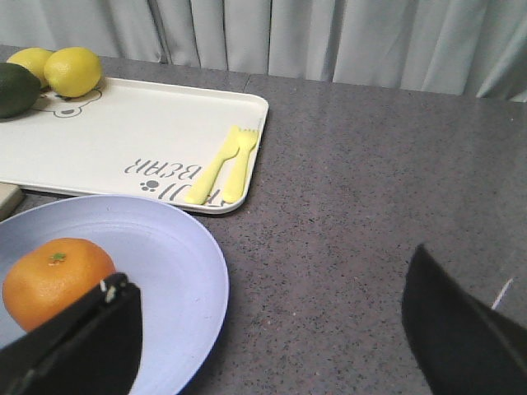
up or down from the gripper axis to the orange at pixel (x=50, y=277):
down
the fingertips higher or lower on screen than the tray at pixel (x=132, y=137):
lower
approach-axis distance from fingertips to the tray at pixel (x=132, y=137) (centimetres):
41.2
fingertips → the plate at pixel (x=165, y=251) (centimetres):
26.6
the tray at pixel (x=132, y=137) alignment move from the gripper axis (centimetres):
left by 17.0, down by 5.2
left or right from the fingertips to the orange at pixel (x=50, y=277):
left
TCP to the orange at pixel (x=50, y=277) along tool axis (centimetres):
13.6
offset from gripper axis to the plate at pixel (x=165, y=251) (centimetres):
left by 9.0, down by 11.1
